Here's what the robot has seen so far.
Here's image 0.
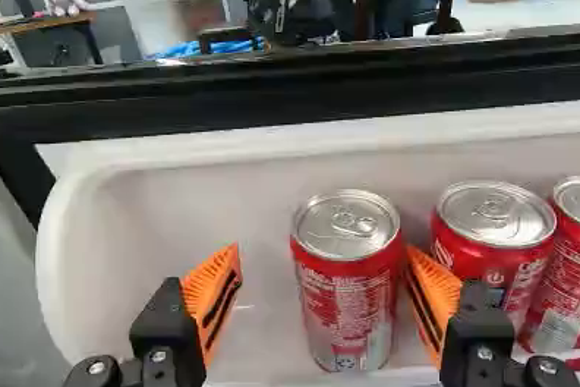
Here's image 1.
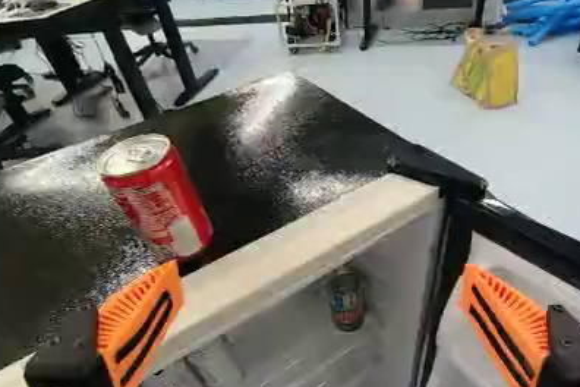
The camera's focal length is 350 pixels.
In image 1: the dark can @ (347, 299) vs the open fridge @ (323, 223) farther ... The dark can
